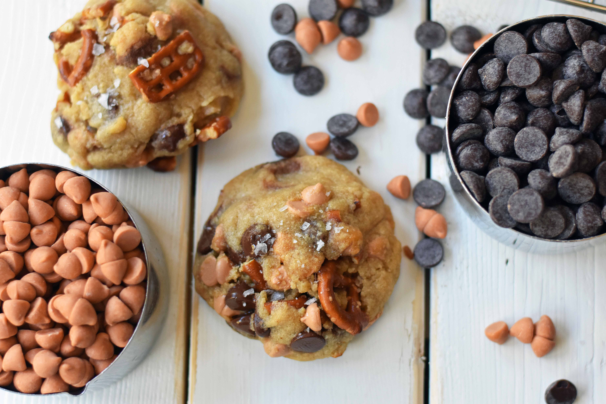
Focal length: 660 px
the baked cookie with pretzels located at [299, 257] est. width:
7.2 cm
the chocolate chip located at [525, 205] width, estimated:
1.2 cm
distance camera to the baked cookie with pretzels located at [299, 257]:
22.5 cm
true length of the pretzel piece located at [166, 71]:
2.6 cm
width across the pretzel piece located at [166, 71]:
1.6 cm
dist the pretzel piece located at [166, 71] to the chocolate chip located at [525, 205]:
13.2 cm
